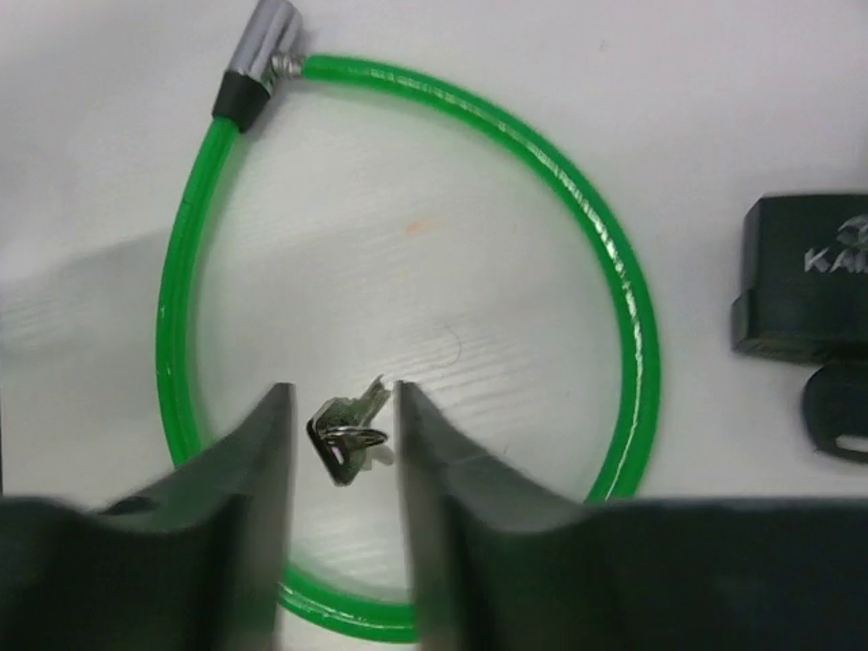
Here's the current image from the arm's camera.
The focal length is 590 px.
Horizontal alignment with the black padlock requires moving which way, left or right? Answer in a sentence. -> The black padlock lies to the gripper's right.
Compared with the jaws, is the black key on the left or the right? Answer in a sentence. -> Horizontally, the black key is offset from the gripper to the right.
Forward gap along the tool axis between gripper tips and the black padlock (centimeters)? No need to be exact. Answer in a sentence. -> The black padlock lies ahead of the gripper tips, along the gripper axis, by 3 cm.
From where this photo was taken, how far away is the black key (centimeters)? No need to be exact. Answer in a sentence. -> The camera's distance to the black key comes out to 16 cm.
